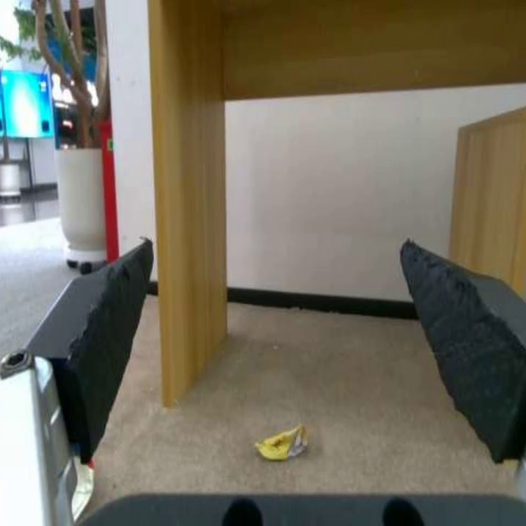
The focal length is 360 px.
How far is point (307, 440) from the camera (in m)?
0.776
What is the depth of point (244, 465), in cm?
72.0
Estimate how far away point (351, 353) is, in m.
1.114
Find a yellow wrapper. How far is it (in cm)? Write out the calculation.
Location: (281, 443)
Edge pixels: (260, 455), (306, 437)
Span in the image = sqrt((306 - 260)**2 + (455 - 437)**2) = 49 px
Real span ~ 10.2 cm
Depth = focal length * real span / span in the image = 360 * 10.2 / 49 = 74.9 cm
